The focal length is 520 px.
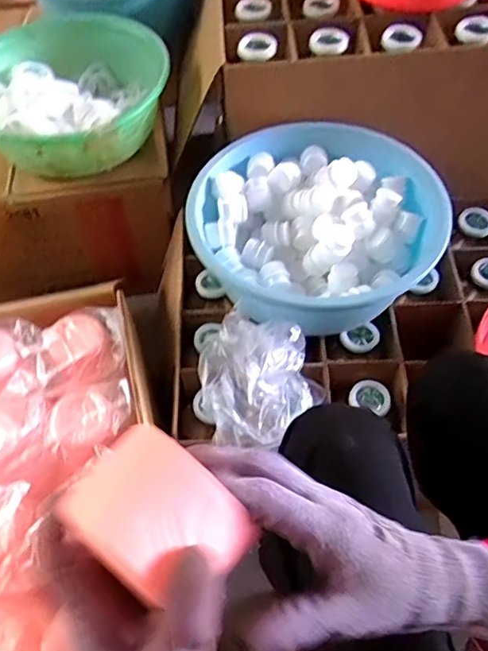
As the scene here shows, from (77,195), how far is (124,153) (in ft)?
0.349

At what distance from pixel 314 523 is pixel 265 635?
56 millimetres

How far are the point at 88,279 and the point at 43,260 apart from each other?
0.307 ft

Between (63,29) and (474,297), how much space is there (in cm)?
93.2

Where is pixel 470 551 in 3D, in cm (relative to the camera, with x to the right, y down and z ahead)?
(12.5, 12.5, 27.3)

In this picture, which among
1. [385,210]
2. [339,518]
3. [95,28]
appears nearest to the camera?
[339,518]

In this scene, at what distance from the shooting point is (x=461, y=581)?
25.4 cm

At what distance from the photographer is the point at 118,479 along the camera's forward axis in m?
0.224

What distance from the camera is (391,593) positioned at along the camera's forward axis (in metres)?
0.238

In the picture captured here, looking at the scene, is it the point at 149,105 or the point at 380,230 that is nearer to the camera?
the point at 380,230

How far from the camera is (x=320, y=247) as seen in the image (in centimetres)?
80.6

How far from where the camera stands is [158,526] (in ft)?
0.711

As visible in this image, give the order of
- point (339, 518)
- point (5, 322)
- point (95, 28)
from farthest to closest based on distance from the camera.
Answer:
point (95, 28) > point (5, 322) > point (339, 518)

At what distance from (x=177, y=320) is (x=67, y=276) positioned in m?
0.336

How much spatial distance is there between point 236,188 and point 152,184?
18.8 cm

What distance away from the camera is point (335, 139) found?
37.05 inches

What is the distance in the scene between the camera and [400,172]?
2.990 ft

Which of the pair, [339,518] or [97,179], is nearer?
[339,518]

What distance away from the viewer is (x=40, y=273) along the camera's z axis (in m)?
1.041

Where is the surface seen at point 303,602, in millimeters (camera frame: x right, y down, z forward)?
(29, 132, 230)

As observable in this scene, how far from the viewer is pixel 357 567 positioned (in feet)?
0.773

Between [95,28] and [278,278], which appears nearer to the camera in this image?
[278,278]

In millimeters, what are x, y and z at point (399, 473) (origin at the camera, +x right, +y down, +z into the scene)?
(128, 123, 416)
